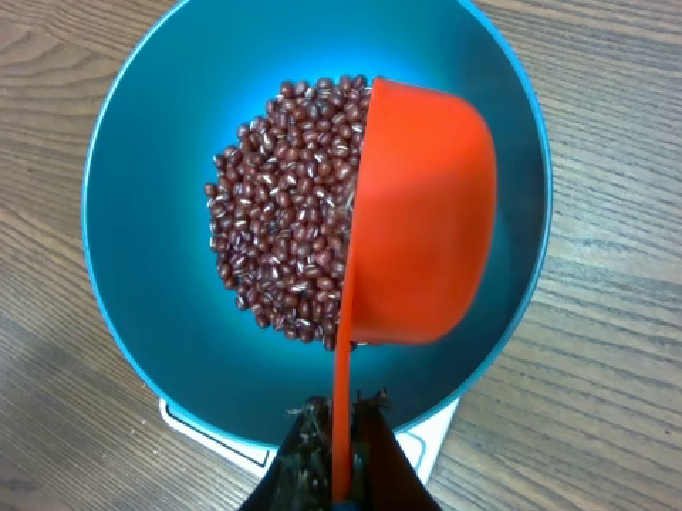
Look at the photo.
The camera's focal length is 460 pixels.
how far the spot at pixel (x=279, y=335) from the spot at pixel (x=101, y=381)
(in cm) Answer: Around 15.9 cm.
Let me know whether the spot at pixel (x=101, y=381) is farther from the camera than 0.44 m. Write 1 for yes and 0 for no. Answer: 0
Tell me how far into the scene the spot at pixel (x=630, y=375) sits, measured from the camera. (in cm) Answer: I'd estimate 21.0 cm.
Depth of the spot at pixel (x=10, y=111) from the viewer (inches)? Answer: The depth is 12.9 in.
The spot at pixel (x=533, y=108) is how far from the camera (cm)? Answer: The spot at pixel (x=533, y=108) sits about 12.8 cm away.
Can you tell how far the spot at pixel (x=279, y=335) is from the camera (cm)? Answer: Roughly 21.1 cm from the viewpoint.
